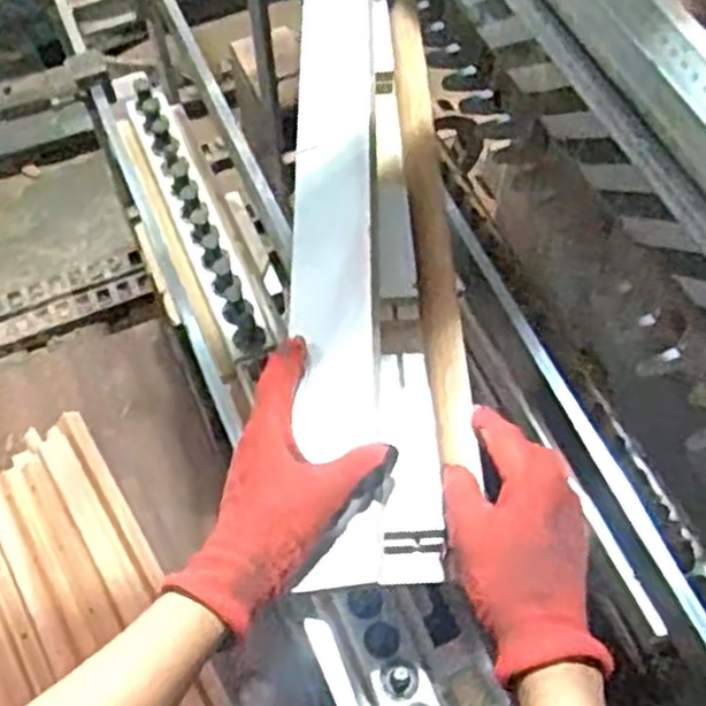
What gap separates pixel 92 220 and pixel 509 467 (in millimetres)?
1494

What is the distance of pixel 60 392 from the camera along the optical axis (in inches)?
51.62

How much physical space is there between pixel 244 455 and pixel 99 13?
693 millimetres

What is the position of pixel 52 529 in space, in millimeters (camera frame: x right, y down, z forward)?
(-397, 233, 1151)

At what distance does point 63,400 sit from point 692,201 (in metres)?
1.026

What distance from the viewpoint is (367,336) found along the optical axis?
593 millimetres

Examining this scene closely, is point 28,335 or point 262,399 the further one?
point 28,335

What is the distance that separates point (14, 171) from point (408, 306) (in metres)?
1.457

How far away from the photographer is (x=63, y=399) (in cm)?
130.4

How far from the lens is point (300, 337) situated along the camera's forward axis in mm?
607

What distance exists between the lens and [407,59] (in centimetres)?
75.3

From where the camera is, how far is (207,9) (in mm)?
1977

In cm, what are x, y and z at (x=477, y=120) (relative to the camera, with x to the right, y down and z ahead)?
(10.9, -20.4, 78.2)

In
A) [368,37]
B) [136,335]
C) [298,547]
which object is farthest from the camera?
[136,335]

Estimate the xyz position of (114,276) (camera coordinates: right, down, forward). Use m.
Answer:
(-0.456, -0.146, 1.677)

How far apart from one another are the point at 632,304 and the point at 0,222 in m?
1.506

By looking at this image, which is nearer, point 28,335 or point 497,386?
point 497,386

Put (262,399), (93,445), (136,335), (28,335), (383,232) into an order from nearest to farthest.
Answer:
(262,399) → (383,232) → (93,445) → (136,335) → (28,335)

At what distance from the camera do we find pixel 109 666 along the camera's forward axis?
17.74 inches

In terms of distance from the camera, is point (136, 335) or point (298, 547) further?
point (136, 335)

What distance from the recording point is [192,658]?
1.540 ft

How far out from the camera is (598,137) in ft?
1.876

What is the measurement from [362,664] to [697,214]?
1.306 ft
